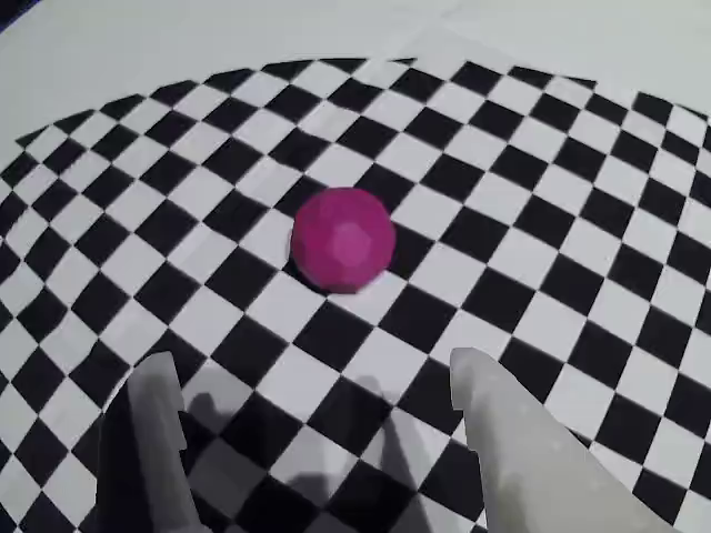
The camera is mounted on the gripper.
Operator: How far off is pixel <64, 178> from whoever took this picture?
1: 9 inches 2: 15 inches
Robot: 1
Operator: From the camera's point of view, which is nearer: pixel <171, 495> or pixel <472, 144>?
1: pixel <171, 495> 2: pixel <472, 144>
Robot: 1
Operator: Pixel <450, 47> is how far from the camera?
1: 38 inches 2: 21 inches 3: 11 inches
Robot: 3
